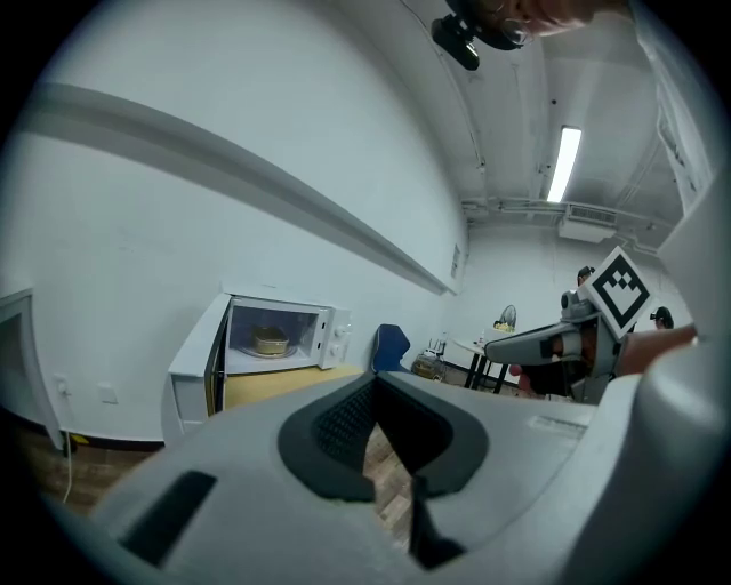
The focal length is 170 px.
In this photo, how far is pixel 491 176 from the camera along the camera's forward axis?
1925 mm

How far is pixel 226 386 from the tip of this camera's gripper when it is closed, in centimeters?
51.4

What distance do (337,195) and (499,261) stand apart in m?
3.396

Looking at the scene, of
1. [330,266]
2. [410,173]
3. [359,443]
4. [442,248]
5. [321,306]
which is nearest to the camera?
[359,443]

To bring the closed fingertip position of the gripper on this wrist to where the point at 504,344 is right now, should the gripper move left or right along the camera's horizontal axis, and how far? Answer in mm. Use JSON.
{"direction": "right", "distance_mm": 143}

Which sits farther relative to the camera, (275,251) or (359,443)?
(275,251)

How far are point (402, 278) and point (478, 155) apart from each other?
1.751m

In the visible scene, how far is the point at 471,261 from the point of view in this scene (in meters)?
3.249

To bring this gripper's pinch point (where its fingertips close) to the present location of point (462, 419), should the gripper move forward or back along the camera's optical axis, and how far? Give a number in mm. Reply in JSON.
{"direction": "back", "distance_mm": 56}

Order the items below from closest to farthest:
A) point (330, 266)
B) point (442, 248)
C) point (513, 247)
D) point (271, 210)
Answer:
point (271, 210) → point (330, 266) → point (442, 248) → point (513, 247)

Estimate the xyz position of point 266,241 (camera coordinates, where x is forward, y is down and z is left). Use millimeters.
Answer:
(769, -249, 508)

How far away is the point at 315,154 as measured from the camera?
70.9 cm

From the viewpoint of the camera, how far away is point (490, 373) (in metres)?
2.634

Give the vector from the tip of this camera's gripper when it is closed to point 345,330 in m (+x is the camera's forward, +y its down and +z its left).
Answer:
(0.554, 0.102, 0.099)

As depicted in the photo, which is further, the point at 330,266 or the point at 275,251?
the point at 330,266

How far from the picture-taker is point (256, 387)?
1.358 ft

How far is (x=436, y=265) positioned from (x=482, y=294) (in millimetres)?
1695

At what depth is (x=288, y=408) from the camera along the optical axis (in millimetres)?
65

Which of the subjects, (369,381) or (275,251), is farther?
(275,251)

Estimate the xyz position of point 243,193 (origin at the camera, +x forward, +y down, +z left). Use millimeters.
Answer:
(640, -460, 585)

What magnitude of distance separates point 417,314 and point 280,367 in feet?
6.238

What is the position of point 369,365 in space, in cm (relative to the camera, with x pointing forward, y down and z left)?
(160.0, 71.8, -0.9)

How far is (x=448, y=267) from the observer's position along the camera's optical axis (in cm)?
247.1

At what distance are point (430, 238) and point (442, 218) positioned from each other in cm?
50.9

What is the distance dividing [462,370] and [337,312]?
340.2 cm

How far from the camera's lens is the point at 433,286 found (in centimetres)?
244.9

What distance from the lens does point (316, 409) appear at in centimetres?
6.5
